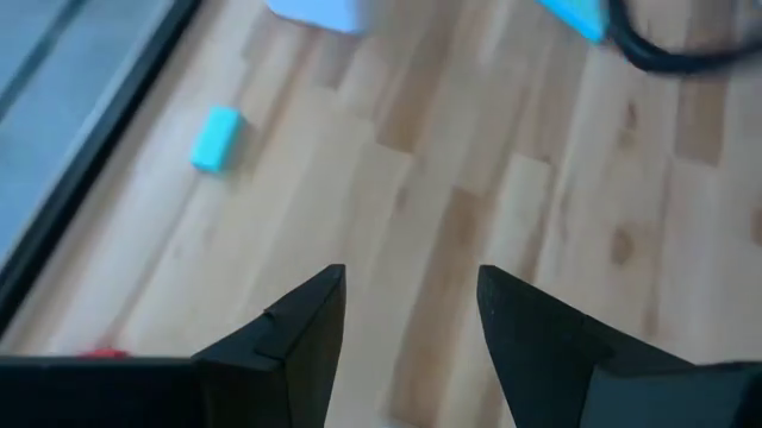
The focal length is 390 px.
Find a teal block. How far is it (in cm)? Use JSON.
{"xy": [220, 130], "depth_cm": 35.9}
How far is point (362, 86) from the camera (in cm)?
38.6
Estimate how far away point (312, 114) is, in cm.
37.8
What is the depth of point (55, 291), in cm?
33.4
